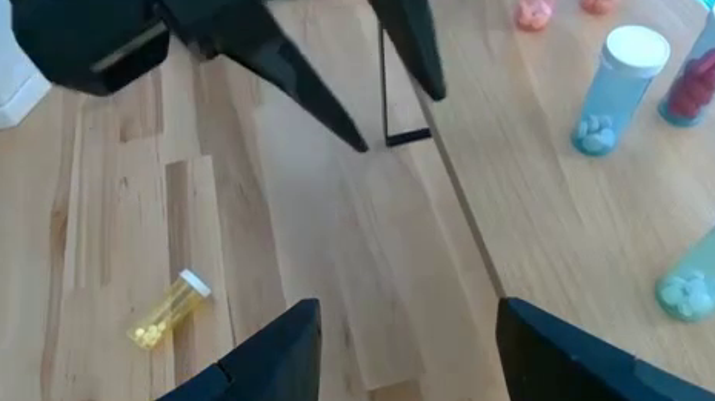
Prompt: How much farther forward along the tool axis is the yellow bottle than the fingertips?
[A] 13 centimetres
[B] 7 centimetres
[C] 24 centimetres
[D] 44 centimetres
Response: [C]

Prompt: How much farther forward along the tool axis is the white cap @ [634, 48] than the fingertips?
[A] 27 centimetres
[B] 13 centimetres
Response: [B]

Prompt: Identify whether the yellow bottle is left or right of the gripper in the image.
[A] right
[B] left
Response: [B]

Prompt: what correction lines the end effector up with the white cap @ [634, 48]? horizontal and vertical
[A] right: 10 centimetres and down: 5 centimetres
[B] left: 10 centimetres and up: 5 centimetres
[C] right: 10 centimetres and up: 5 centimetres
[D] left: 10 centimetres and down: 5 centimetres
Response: [C]

